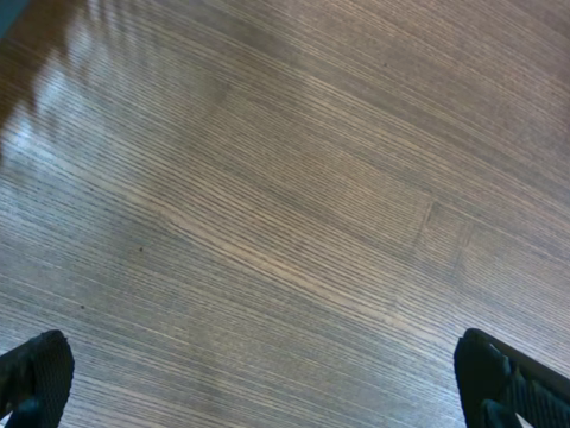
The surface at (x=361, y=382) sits 0.251 m from the camera.
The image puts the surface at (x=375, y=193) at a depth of 0.269 m.
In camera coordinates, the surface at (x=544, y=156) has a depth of 0.314 m.
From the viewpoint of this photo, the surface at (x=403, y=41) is 0.290 m away.
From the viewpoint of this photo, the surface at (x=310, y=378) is 0.243 m away.
